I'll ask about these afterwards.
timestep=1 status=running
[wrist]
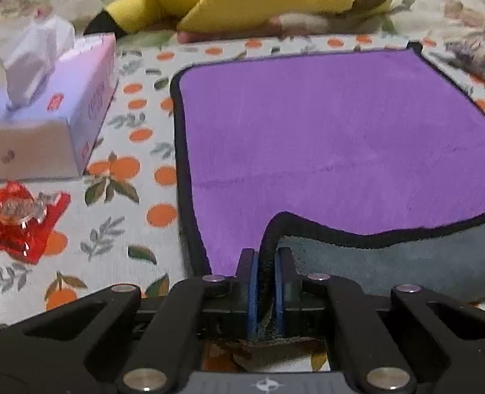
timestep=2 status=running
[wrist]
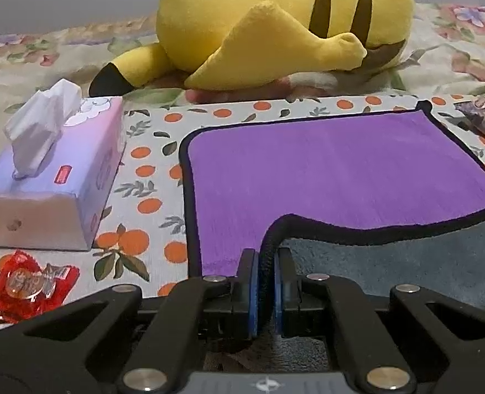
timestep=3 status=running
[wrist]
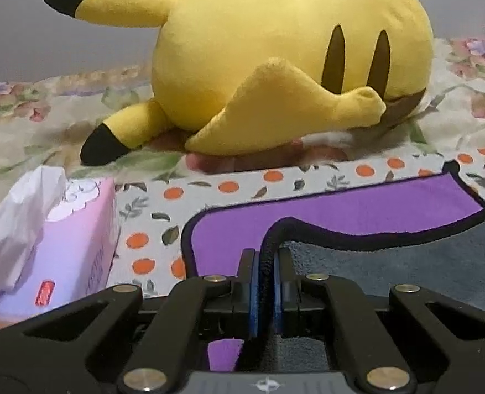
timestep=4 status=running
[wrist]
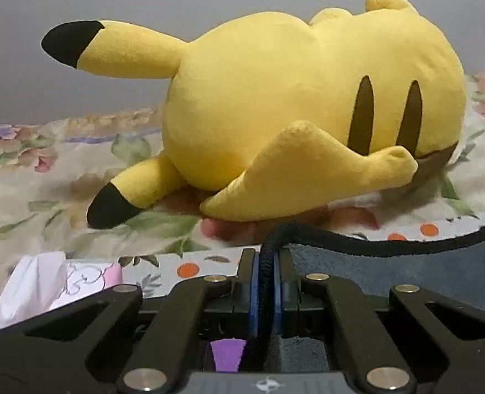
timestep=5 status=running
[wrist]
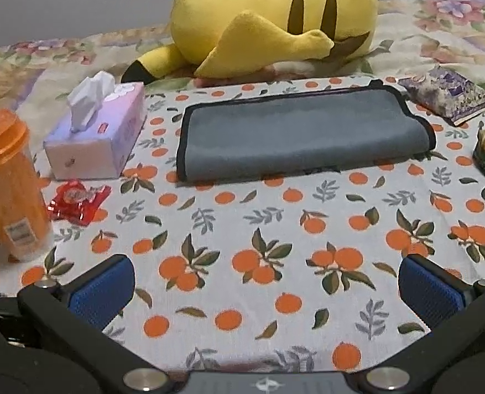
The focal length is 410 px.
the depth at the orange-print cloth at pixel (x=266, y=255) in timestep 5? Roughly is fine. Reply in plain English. The orange-print cloth at pixel (x=266, y=255) in timestep 5 is at a depth of 0.35 m.
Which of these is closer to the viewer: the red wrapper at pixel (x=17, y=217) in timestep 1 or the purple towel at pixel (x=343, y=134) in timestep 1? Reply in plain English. Of the red wrapper at pixel (x=17, y=217) in timestep 1 and the purple towel at pixel (x=343, y=134) in timestep 1, nearest the camera position is the red wrapper.
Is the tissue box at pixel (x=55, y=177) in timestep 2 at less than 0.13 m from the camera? No
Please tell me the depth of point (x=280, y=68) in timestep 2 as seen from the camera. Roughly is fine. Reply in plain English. The picture puts point (x=280, y=68) in timestep 2 at a depth of 0.49 m.
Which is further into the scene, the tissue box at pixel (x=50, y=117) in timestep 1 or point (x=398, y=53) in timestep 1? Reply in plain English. When the tissue box at pixel (x=50, y=117) in timestep 1 and point (x=398, y=53) in timestep 1 are compared by camera distance, the farther is point (x=398, y=53) in timestep 1.
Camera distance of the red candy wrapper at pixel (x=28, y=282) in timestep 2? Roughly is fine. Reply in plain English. The red candy wrapper at pixel (x=28, y=282) in timestep 2 has a depth from the camera of 0.25 m.
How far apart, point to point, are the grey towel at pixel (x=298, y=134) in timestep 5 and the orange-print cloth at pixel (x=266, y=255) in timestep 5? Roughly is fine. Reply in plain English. The 3D distance between the grey towel at pixel (x=298, y=134) in timestep 5 and the orange-print cloth at pixel (x=266, y=255) in timestep 5 comes to 0.19 m.
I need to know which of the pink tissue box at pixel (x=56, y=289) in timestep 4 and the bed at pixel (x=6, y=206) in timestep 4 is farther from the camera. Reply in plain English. From the camera's viewpoint, the farther of the pink tissue box at pixel (x=56, y=289) in timestep 4 and the bed at pixel (x=6, y=206) in timestep 4 is the bed.
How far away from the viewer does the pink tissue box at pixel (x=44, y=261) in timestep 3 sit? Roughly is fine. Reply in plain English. The depth of the pink tissue box at pixel (x=44, y=261) in timestep 3 is 0.24 m.
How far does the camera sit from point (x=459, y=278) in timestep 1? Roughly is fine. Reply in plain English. As far as I can tell, point (x=459, y=278) in timestep 1 is 0.20 m from the camera.
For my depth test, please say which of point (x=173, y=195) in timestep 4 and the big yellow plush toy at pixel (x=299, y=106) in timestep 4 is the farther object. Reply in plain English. Comparing the big yellow plush toy at pixel (x=299, y=106) in timestep 4 and point (x=173, y=195) in timestep 4, the more distant object is point (x=173, y=195) in timestep 4.
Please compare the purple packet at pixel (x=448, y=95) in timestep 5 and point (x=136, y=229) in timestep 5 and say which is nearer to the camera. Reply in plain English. Looking at the purple packet at pixel (x=448, y=95) in timestep 5 and point (x=136, y=229) in timestep 5, what sits nearer the lens is point (x=136, y=229) in timestep 5.
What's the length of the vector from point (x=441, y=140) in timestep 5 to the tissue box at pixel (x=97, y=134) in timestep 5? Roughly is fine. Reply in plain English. The vector from point (x=441, y=140) in timestep 5 to the tissue box at pixel (x=97, y=134) in timestep 5 has a length of 0.41 m.
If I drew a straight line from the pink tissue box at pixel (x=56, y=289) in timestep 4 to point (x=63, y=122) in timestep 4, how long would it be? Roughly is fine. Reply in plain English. Measured point to point, the pink tissue box at pixel (x=56, y=289) in timestep 4 and point (x=63, y=122) in timestep 4 are 0.57 m apart.
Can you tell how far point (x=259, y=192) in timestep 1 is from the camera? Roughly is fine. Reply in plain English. The distance between the lens and point (x=259, y=192) in timestep 1 is 0.28 m.
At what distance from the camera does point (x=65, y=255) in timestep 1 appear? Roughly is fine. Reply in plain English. Point (x=65, y=255) in timestep 1 lies at roughly 0.24 m from the camera.
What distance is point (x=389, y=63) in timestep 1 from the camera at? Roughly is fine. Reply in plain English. Point (x=389, y=63) in timestep 1 sits 0.41 m from the camera.
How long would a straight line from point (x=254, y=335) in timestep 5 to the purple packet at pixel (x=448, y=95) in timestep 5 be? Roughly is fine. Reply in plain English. In the real scene, point (x=254, y=335) in timestep 5 and the purple packet at pixel (x=448, y=95) in timestep 5 are separated by 0.43 m, point to point.
